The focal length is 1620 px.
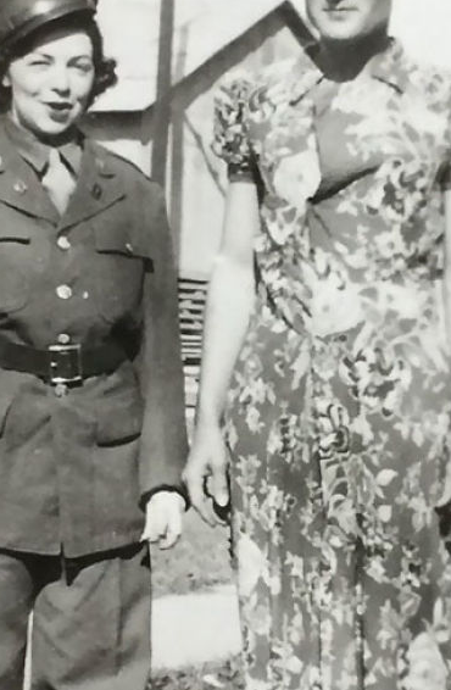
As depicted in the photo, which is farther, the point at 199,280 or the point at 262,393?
the point at 199,280

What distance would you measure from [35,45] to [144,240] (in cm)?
40

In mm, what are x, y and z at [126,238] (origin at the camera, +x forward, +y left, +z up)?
(2944, 180, 193)

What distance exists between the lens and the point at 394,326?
2.69 metres

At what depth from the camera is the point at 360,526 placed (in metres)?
2.69

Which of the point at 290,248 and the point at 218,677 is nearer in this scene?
the point at 290,248

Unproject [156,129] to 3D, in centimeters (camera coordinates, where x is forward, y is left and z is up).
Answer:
(505, 21, 67)

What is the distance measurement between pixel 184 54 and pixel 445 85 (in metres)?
2.53

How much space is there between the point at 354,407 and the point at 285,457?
144 millimetres

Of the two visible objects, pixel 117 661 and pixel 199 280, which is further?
pixel 199 280

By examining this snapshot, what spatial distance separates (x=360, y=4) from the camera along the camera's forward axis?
8.95ft

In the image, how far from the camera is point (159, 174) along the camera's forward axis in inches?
186

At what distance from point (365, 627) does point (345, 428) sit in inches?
13.0

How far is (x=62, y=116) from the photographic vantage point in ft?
9.41

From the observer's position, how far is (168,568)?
5976 millimetres

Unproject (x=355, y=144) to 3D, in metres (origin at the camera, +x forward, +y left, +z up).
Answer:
(2.71, -0.22, 0.33)

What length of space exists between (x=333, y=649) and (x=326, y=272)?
625 millimetres

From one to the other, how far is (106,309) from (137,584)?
50 centimetres

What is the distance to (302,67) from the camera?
2.83 m

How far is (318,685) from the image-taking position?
2.70 meters

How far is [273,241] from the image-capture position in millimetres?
2793
